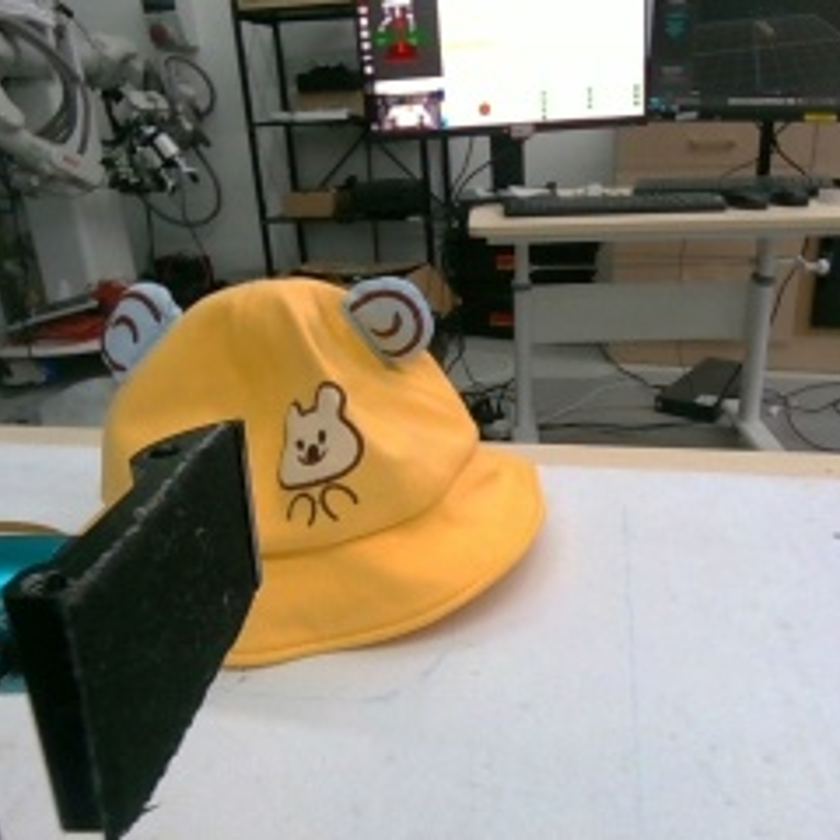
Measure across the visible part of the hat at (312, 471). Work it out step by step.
True span ≈ 16.4 cm
Endpoints: (200, 302), (417, 628)
Span in pixels = √((417 − 200)² + (628 − 302)²) = 392 px
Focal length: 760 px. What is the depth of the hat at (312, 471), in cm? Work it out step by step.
Depth = focal length × true span ÷ span in pixels = 760 × 16.4 ÷ 392 = 31.8 cm
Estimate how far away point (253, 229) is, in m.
3.42
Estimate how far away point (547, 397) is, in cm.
249.5
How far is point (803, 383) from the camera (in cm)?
252.6
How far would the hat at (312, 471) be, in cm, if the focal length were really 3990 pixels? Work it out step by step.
Depth = focal length × true span ÷ span in pixels = 3990 × 16.4 ÷ 392 = 166.9 cm
